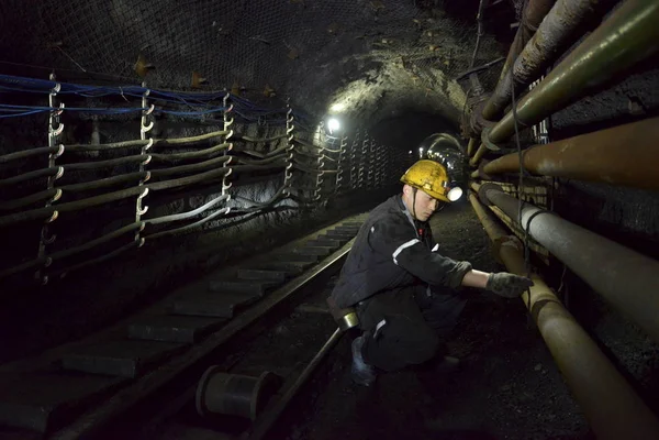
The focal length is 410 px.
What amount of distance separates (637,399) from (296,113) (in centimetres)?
751

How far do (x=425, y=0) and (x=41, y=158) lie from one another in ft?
15.9

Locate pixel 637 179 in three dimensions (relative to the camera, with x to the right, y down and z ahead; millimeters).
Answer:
(1006, -131, 1354)

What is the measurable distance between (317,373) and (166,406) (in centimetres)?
126

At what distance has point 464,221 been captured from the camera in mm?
10125

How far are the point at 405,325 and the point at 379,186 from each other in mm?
12809

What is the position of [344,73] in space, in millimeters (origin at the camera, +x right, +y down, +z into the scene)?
(299, -2958, 8367)

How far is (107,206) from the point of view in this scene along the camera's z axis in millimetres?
4285

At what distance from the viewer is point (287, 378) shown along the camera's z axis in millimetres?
3365

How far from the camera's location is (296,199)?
342 inches

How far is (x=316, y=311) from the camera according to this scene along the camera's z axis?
511cm

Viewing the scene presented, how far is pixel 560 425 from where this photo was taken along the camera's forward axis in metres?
2.60

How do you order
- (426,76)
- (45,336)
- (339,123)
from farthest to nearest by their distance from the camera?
(339,123)
(426,76)
(45,336)

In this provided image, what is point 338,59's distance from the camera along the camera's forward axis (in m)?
7.69

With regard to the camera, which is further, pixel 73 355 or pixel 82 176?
pixel 82 176

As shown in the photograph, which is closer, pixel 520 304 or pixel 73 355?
pixel 73 355

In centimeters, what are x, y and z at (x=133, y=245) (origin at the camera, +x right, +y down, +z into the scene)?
(-213, 28, 451)

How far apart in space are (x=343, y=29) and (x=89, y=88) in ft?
13.5

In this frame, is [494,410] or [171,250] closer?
[494,410]

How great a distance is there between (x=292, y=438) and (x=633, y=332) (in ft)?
7.63

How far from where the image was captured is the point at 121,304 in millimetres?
4430

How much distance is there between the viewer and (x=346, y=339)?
442 centimetres

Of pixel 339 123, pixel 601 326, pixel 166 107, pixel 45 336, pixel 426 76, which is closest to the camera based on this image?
pixel 601 326
